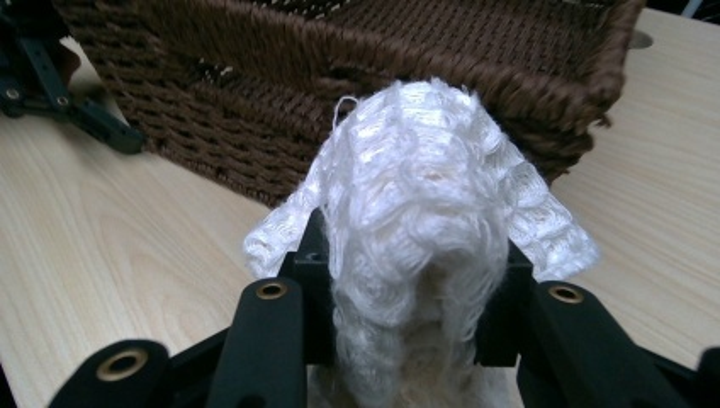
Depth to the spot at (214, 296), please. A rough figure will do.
around 0.19 metres
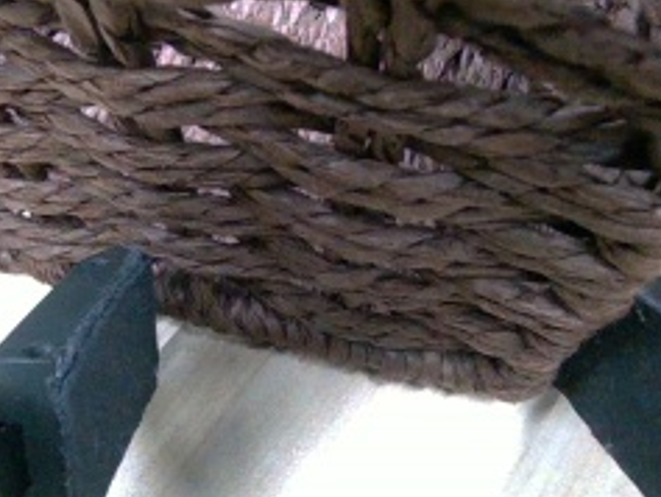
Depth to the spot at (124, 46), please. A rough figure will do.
around 0.07 metres
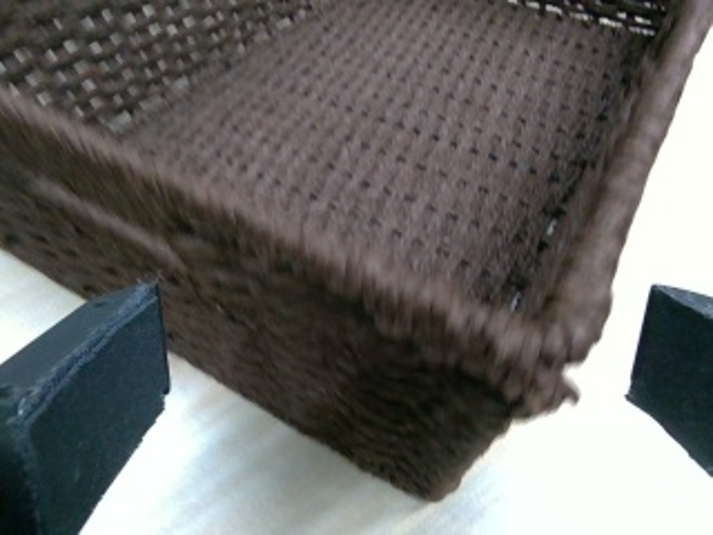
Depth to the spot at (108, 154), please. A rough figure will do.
around 0.12 metres
